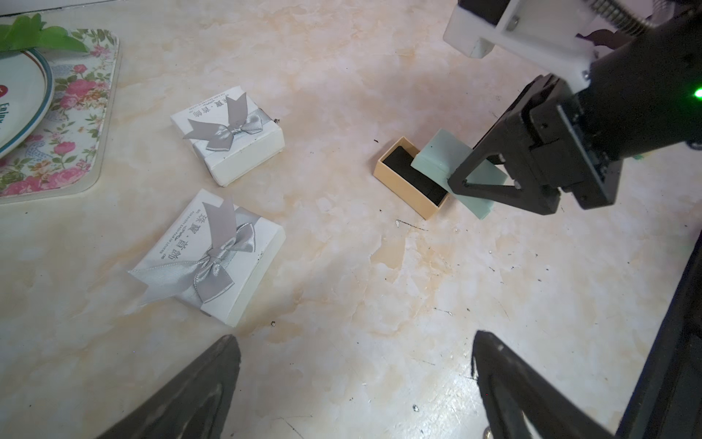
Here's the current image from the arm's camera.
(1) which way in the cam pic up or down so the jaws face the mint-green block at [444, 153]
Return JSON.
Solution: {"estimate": "up"}
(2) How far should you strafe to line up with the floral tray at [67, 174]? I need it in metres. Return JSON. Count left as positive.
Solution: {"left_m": 0.259}
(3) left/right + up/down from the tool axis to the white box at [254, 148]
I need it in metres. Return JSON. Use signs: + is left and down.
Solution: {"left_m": 0.095, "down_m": -0.031}
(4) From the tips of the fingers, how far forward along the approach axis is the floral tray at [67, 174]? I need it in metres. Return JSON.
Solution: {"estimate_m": 0.148}
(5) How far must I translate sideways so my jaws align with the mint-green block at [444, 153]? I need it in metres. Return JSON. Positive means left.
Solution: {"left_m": -0.087}
